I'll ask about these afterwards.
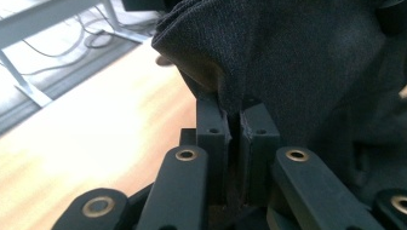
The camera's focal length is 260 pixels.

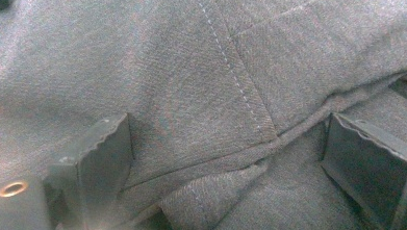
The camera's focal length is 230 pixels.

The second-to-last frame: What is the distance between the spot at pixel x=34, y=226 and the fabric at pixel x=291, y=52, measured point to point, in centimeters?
A straight line from the spot at pixel x=34, y=226 to the fabric at pixel x=291, y=52 would be 28.2 cm long.
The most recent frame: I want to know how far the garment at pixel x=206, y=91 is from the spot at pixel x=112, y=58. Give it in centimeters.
The vector from the garment at pixel x=206, y=91 to the spot at pixel x=112, y=58 has a length of 5.1 cm.
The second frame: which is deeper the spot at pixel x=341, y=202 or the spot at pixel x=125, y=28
Comparing how far the spot at pixel x=341, y=202 and the spot at pixel x=125, y=28 are from the camera, the farther is the spot at pixel x=125, y=28.
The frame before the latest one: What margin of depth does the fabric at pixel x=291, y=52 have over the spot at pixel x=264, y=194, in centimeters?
Depth-wise, the fabric at pixel x=291, y=52 exceeds the spot at pixel x=264, y=194 by 4.6 cm.
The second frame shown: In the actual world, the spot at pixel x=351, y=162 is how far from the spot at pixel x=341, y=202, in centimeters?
As the crow flies, the spot at pixel x=351, y=162 to the spot at pixel x=341, y=202 is 1.8 cm.
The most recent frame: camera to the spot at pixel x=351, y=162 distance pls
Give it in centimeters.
The scene depth at the spot at pixel x=351, y=162 is 8.1 cm.
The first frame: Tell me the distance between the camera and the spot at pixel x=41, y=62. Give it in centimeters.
The spot at pixel x=41, y=62 sits 189.0 cm from the camera.
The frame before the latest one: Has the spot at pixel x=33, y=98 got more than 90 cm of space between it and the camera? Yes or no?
yes
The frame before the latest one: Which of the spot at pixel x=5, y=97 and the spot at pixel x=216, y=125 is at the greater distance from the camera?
Given the spot at pixel x=5, y=97 and the spot at pixel x=216, y=125, the farther one from the lens is the spot at pixel x=5, y=97.
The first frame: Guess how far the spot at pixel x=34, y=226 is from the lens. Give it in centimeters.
The depth of the spot at pixel x=34, y=226 is 25.8 cm.
